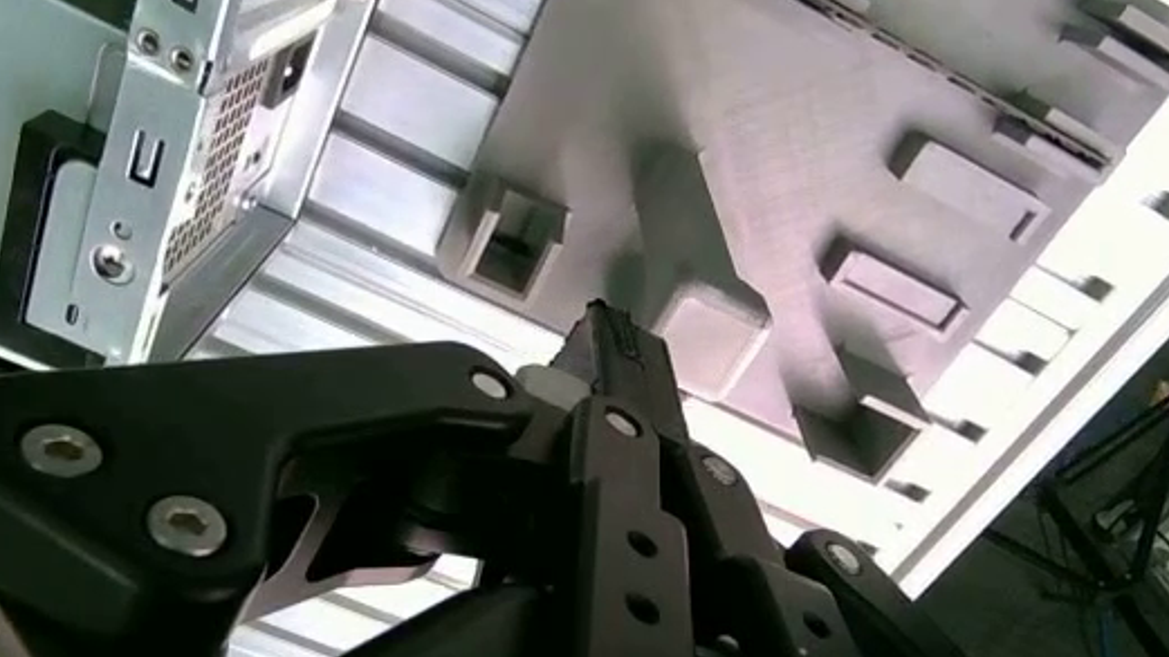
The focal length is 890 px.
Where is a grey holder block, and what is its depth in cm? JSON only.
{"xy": [869, 440], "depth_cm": 37.8}
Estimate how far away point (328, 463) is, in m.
0.098
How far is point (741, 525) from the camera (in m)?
0.119
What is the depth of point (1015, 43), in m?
0.312
